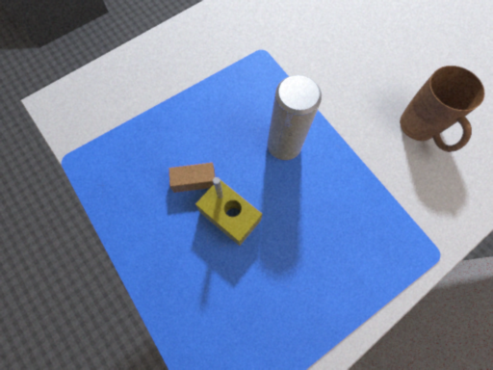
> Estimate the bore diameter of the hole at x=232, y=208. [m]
0.023
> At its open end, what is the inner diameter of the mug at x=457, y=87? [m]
0.068
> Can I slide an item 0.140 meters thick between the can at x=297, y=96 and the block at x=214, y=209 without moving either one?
no
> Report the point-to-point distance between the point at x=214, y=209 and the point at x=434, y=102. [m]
0.319
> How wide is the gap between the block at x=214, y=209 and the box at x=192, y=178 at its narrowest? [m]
0.006
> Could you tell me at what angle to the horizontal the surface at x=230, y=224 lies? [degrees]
1
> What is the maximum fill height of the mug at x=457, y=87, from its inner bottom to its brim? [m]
0.088
